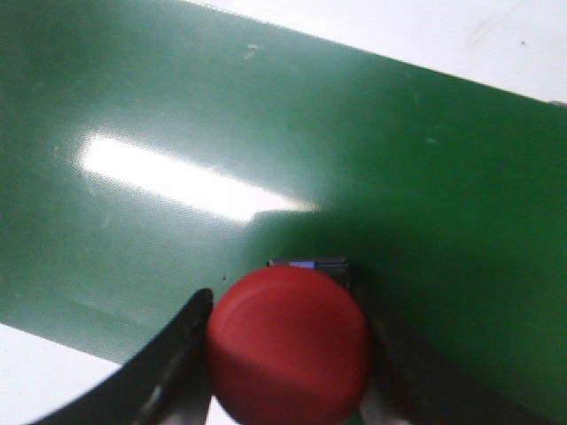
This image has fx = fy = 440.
Prompt: Which one is closer to the lens, the spot at (562, 270) or the red mushroom-head button at (288, 340), in this image?
Response: The red mushroom-head button at (288, 340)

Prompt: From this vantage point, how far off is the spot at (267, 65)?
Response: Approximately 7.0 in

Prompt: Which is at a greater distance from the camera, the spot at (345, 339) or the spot at (73, 208)?
Response: The spot at (73, 208)

Prompt: The spot at (89, 278) is how far from the camera?
Response: Approximately 6.9 in

